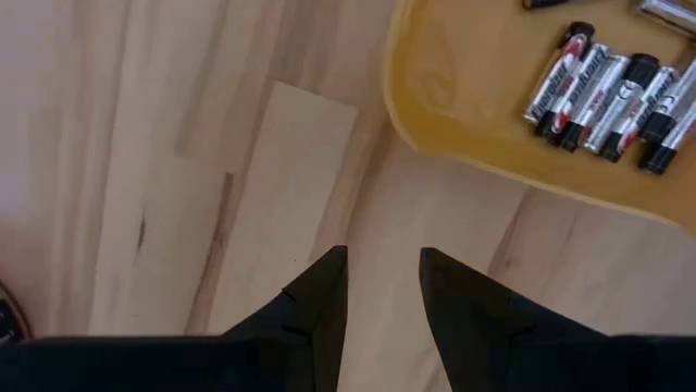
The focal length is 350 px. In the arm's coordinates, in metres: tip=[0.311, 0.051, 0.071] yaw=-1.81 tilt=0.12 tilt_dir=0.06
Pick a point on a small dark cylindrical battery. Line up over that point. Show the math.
Small dark cylindrical battery: pixel (624, 132)
Spot straight below the gripper: (375, 203)
Error right in the image ≈ 0.111 m
Error up in the image ≈ 0.036 m
Image right, in the arm's axes = (cos(yaw), sin(yaw)) = (cos(-1.81), sin(-1.81)) = (-0.237, -0.972)
Image up, in the arm's axes = (-sin(yaw), cos(yaw)) = (0.972, -0.237)
Move = error right × image right + error up × image up = 0.111 × (-0.237, -0.972) + 0.036 × (0.972, -0.237) = (0.009, -0.116) m
Target = tip + move = (0.311, 0.051) + (0.009, -0.116) = (0.320, -0.065) m
Distance to move = √(0.009² + (-0.116)²) = 0.116 m
Lined up before the move (within 0.02 m)? 0.116 ≥ 0.02, so no
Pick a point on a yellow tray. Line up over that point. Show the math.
Yellow tray: pixel (470, 50)
Spot straight below the gripper: (375, 203)
Error right in the image ≈ 0.041 m
Error up in the image ≈ 0.072 m
Image right, in the arm's axes = (cos(yaw), sin(yaw)) = (cos(-1.81), sin(-1.81)) = (-0.237, -0.972)
Image up, in the arm's axes = (-sin(yaw), cos(yaw)) = (0.972, -0.237)
Move = error right × image right + error up × image up = 0.041 × (-0.237, -0.972) + 0.072 × (0.972, -0.237) = (0.060, -0.057) m
Target = tip + move = (0.311, 0.051) + (0.060, -0.057) = (0.371, -0.006) m
Distance to move = √(0.060² + (-0.057)²) = 0.083 m
Lined up before the move (within 0.02 m)? 0.083 ≥ 0.02, so no
